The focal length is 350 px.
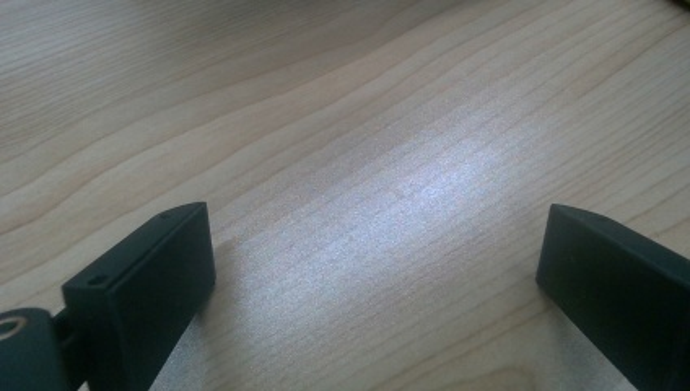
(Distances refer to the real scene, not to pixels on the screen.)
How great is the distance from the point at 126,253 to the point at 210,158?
83mm

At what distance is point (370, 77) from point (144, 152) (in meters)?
0.107

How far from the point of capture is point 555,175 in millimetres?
146

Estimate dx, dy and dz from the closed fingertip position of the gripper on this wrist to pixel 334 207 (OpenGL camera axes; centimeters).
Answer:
(-1.4, 0.3, -2.4)

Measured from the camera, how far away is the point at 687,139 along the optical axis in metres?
0.155

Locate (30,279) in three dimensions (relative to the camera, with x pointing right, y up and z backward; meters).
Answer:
(-0.111, -0.029, -0.124)

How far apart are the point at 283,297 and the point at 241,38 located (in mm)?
136

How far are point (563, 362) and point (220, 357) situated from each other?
10.9 cm

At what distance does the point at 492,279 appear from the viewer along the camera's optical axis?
0.410ft

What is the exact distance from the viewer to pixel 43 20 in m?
0.188

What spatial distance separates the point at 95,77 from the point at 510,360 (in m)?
0.213

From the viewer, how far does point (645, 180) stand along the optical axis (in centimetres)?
14.5

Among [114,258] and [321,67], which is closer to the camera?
[114,258]

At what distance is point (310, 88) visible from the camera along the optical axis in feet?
0.546

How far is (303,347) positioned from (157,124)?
11.4 cm

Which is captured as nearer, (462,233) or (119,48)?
(462,233)

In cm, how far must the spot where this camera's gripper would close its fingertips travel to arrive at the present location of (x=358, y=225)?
2.1

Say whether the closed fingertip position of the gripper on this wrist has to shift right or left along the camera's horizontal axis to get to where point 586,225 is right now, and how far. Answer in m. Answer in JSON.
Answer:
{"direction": "right", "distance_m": 0.043}

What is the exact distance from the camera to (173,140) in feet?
0.496

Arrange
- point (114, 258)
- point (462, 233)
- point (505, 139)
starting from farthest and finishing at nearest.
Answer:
1. point (505, 139)
2. point (462, 233)
3. point (114, 258)

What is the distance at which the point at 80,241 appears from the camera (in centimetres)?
13.0

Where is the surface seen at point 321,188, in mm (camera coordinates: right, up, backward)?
(-9, 3, -141)

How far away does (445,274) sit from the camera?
0.411 ft

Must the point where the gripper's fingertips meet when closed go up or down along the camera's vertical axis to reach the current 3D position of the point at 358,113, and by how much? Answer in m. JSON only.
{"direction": "up", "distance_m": 0.045}

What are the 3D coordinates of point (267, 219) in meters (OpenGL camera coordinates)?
(-0.029, -0.009, -0.135)

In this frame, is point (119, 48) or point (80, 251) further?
point (119, 48)

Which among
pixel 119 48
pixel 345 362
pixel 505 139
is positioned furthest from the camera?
pixel 119 48
